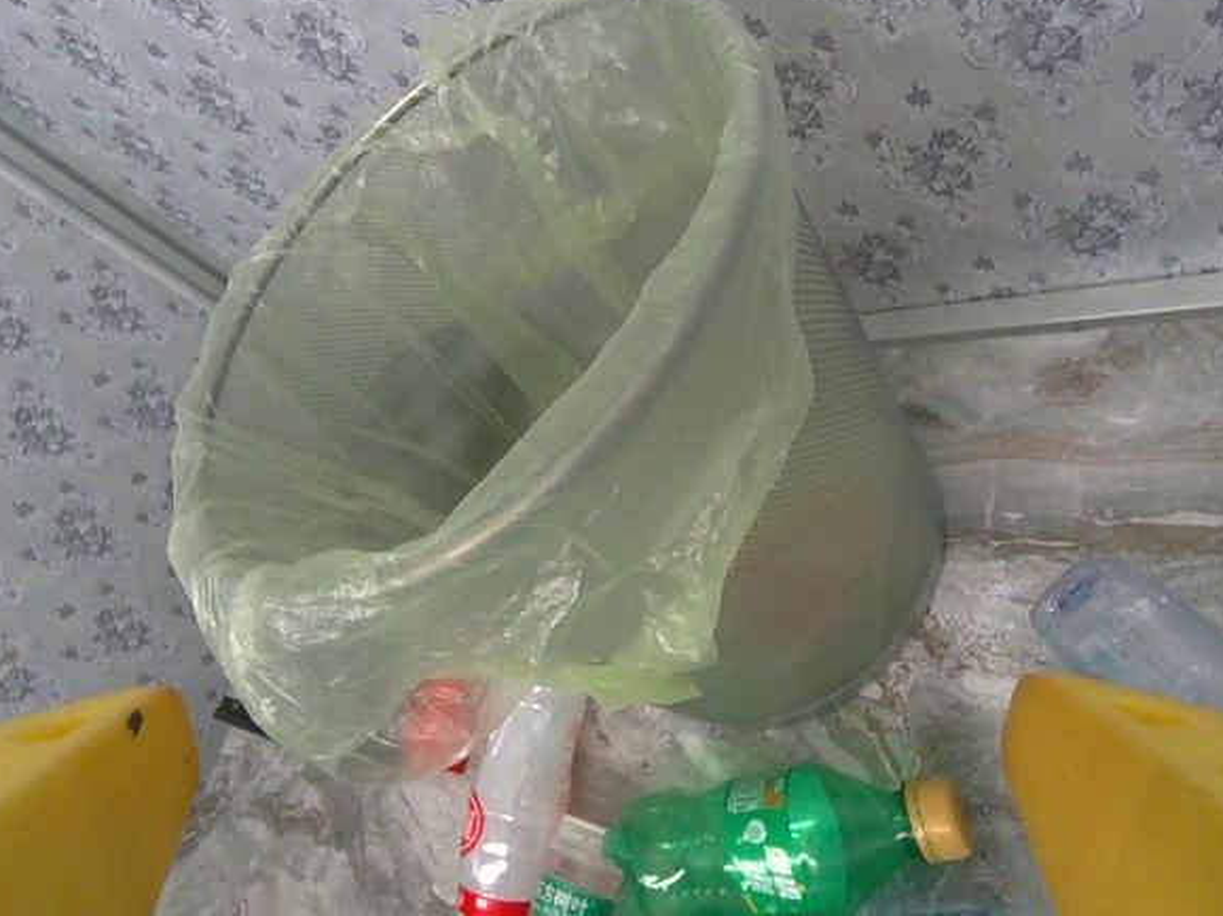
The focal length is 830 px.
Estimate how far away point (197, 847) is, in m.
0.636
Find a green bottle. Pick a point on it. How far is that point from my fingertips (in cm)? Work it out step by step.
Where the fingertips would meet: pixel (600, 722), depth ≈ 9.3 cm
Green bottle: pixel (802, 840), depth ≈ 34.0 cm
Forward = object depth - fingertip depth = 34.0 - 9.3 = 24.7 cm
Right of the fingertips ≈ 8.7 cm
Down from the fingertips ≈ 14.4 cm
Distance = √(forward² + right² + down²) = √(24.7² + 8.7² + 14.4²) = 29.9 cm
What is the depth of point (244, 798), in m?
0.632
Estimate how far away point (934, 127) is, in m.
0.406
